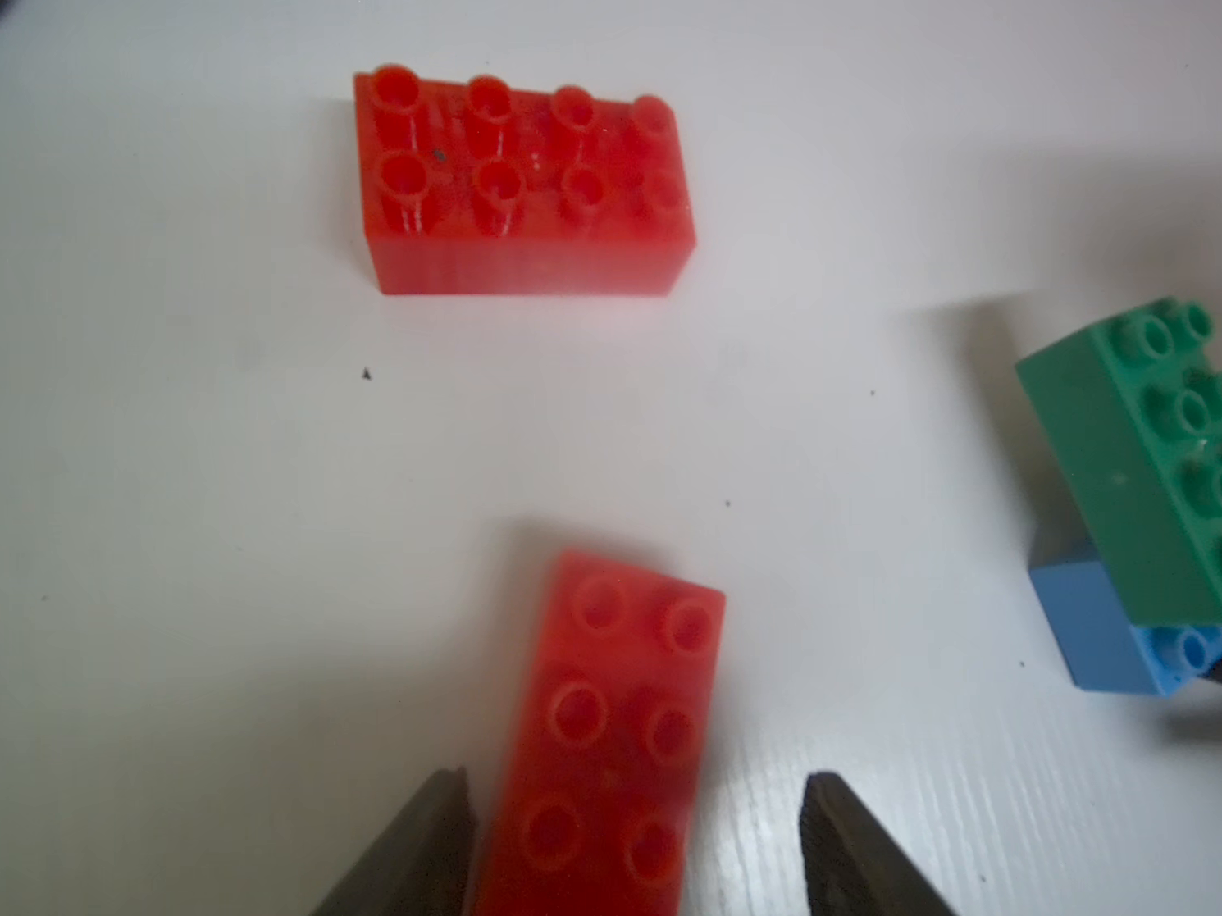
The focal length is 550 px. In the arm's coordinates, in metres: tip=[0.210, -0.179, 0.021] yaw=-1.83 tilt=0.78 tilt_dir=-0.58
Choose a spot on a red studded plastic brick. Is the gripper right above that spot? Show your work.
Red studded plastic brick: at (617, 725)
Going straight down, the gripper lands at: (637, 800)
Error right in the image ≈ -0.006 m
Error up in the image ≈ 0.013 m
Image right, in the arm's axes = (cos(yaw), sin(yaw)) = (cos(-1.83), sin(-1.83)) = (-0.256, -0.967)
Image up, in the arm's axes = (-sin(yaw), cos(yaw)) = (0.967, -0.256)
Move = error right * image right + error up * image up = -0.006 * (-0.256, -0.967) + 0.013 * (0.967, -0.256) = (0.014, 0.002) m
Goal = tip + move = (0.210, -0.179) + (0.014, 0.002) = (0.224, -0.177) m
Length of the move = sqrt(0.014^2 + 0.002^2) = 0.014 m
Lined up (within 0.02 m)? 0.014 < 0.02, so yes
